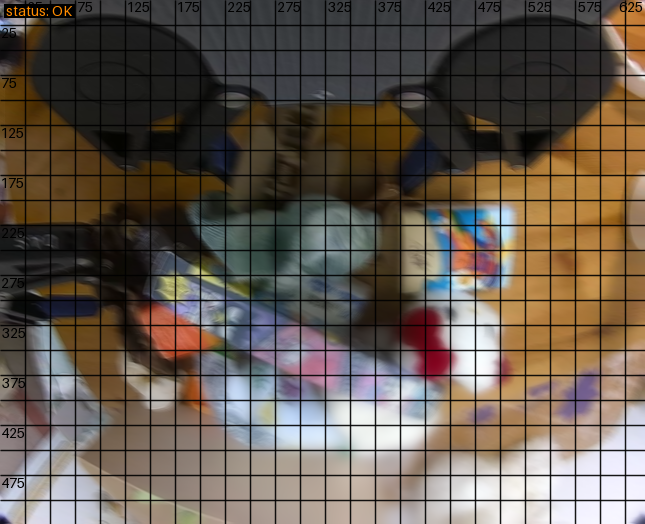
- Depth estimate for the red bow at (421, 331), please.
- That's 14.1 centimeters.
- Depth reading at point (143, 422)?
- It's about 21.2 centimeters away.
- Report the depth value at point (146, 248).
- 16.4 centimeters from the camera.
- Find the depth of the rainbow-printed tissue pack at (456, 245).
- About 14.5 centimeters.
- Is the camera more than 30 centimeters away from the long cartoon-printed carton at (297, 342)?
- No
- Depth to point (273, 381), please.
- 16.2 centimeters or so.
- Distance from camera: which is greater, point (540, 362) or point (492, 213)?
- That's point (540, 362).
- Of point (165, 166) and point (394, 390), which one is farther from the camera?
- I think point (165, 166).
